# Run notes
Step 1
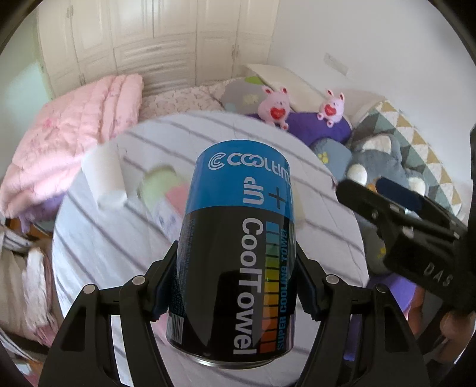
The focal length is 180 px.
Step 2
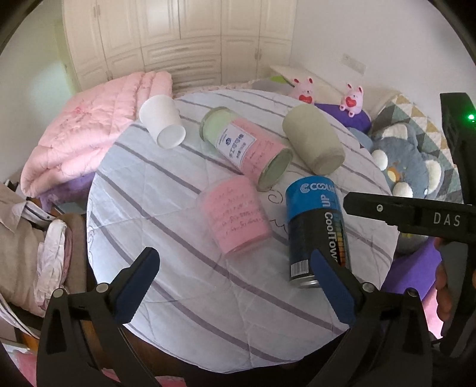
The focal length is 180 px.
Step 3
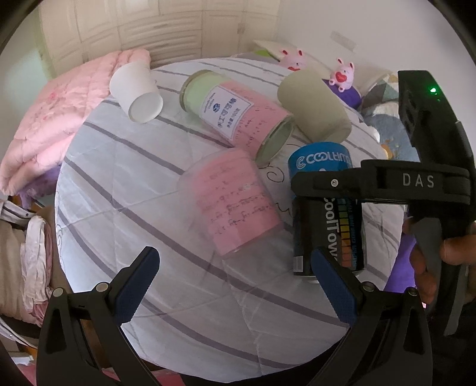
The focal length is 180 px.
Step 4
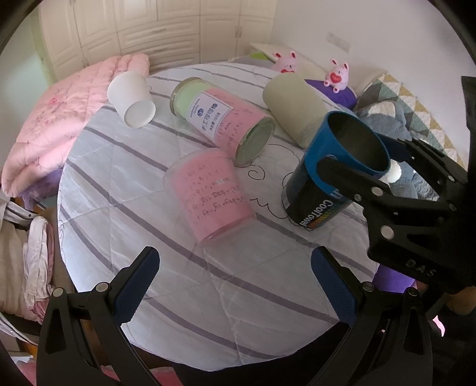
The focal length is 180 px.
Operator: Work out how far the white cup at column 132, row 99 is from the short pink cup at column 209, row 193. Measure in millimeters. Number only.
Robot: 193
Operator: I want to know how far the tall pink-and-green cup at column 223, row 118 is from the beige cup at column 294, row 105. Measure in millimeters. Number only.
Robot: 102
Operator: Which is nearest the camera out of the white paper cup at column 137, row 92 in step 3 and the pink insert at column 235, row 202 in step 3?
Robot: pink insert
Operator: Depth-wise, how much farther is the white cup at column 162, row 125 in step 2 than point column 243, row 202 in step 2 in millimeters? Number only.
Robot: 83
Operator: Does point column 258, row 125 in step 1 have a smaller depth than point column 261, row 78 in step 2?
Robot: Yes.
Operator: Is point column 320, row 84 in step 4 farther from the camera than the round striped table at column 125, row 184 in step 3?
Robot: Yes.
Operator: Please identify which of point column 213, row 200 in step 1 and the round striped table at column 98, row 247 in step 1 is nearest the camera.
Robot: point column 213, row 200 in step 1
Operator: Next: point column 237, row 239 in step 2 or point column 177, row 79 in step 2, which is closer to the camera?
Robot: point column 237, row 239 in step 2
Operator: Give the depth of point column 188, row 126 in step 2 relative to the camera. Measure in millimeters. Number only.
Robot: 328
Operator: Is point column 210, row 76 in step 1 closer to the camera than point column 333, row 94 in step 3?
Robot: No.
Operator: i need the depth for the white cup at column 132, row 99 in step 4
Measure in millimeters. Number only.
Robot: 202
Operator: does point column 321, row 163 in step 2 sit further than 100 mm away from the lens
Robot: Yes.
